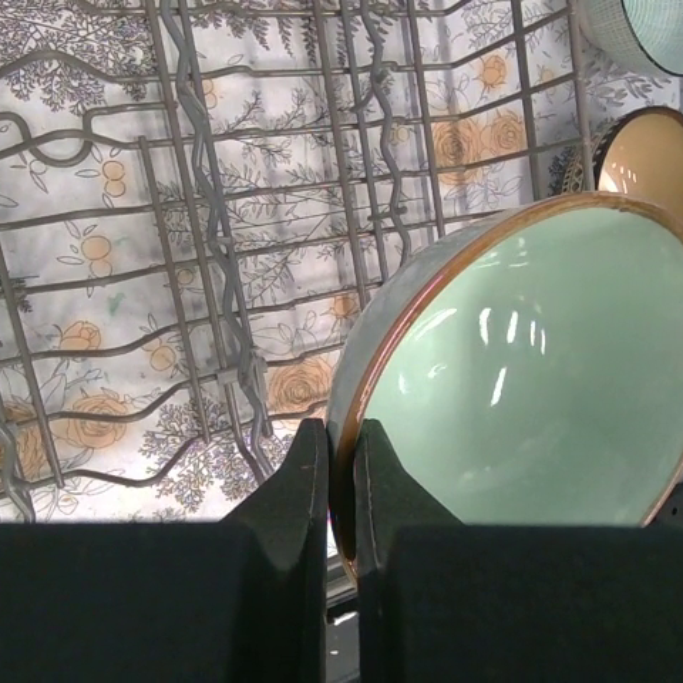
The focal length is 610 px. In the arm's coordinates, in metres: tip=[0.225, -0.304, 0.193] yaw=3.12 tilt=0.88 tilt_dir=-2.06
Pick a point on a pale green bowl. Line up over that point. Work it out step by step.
Pale green bowl: pixel (532, 352)
Going straight down, the gripper lands at: (177, 348)
Gap right in the picture ≈ 0.067 m
Gap up in the picture ≈ 0.013 m
Picture right, in the arm's axes = (cos(yaw), sin(yaw)) = (cos(3.12), sin(3.12)) = (-1.000, 0.022)
Picture up, in the arm's axes = (-sin(yaw), cos(yaw)) = (-0.022, -1.000)
Move = gap right · picture right + gap up · picture up = 0.067 · (-1.000, 0.022) + 0.013 · (-0.022, -1.000) = (-0.067, -0.012) m
Goal = tip + move = (0.225, -0.304) + (-0.067, -0.012) = (0.158, -0.316) m
Length of the move = √((-0.067)² + (-0.012)²) = 0.068 m
Lined up before moving (within 0.02 m)? 0.068 ≥ 0.02, so no
